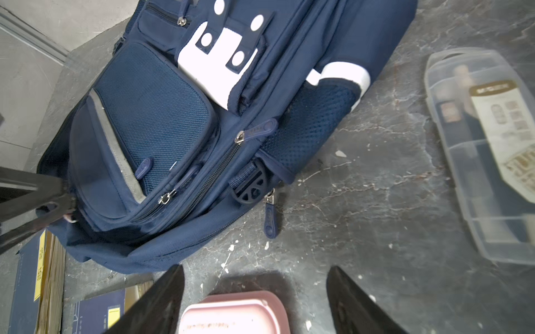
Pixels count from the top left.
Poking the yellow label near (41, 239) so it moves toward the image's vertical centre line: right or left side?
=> left
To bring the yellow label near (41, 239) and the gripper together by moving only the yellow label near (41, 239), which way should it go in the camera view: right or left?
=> right
